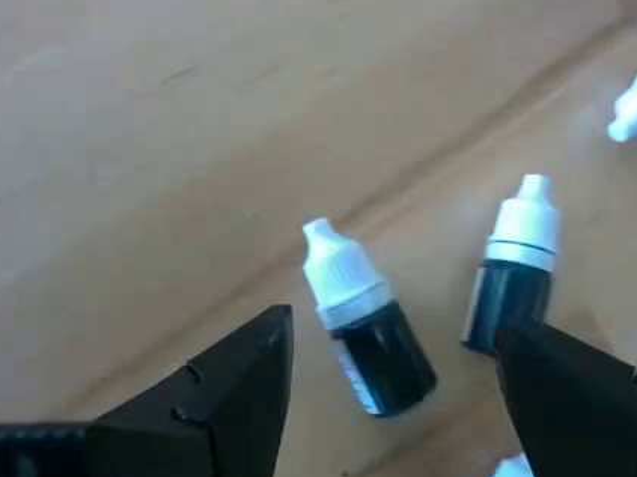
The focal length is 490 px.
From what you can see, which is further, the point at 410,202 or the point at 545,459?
the point at 410,202

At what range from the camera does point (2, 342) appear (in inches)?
4.61

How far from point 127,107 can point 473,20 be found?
0.317 ft

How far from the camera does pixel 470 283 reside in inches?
5.10

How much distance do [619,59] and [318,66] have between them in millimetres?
91

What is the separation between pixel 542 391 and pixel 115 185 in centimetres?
10.5

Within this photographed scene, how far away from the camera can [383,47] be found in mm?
132

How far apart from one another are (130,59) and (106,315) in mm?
63

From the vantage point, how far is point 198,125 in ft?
0.412

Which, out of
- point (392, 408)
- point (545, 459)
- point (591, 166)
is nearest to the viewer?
point (545, 459)

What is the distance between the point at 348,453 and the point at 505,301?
55 mm

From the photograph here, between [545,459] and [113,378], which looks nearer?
[545,459]

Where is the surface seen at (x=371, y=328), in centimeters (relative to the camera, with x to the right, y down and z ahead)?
(1.2, 2.1, 11.0)

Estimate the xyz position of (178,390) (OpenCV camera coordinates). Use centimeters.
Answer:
(-1.9, 2.0, 6.6)

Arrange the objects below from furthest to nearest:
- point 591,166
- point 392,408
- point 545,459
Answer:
1. point 591,166
2. point 392,408
3. point 545,459

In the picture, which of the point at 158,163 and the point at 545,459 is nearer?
the point at 545,459

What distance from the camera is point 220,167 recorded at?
4.93 inches

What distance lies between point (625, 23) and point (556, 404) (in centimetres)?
12.4

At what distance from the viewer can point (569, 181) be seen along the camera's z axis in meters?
0.135

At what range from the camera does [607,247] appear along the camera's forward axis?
13.5 centimetres

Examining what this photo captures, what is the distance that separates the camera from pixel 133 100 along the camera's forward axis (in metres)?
0.124

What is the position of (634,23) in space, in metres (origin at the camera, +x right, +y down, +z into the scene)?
(0.097, -0.066, 0.141)

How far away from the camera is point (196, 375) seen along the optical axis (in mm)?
71
